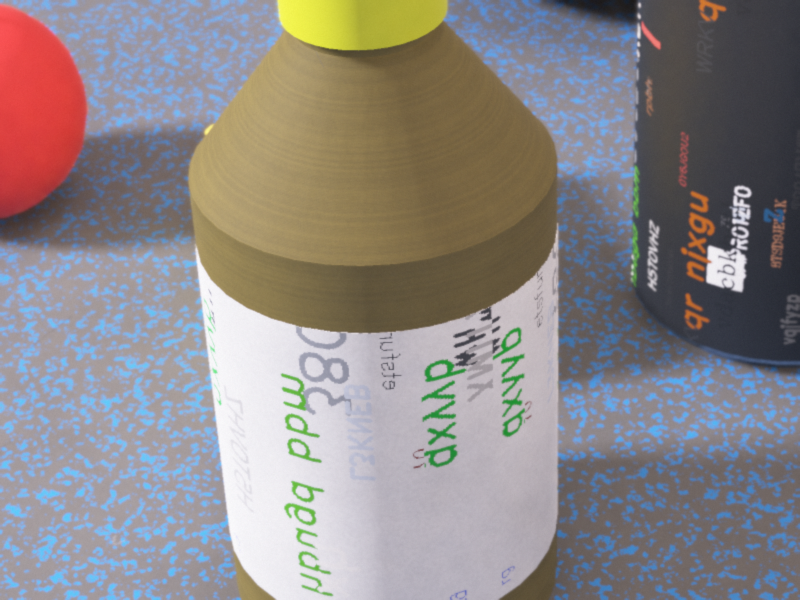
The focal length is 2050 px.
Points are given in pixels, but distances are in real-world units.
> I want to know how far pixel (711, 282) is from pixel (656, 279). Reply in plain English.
Approximately 0.019 metres.
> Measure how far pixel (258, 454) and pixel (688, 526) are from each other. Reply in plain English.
My estimate is 0.108 metres.
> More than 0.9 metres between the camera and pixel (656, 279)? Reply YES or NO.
NO
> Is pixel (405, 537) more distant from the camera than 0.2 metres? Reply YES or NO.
YES
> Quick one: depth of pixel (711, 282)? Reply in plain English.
It's 0.481 metres away.
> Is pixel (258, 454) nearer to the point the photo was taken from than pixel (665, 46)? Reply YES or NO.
YES
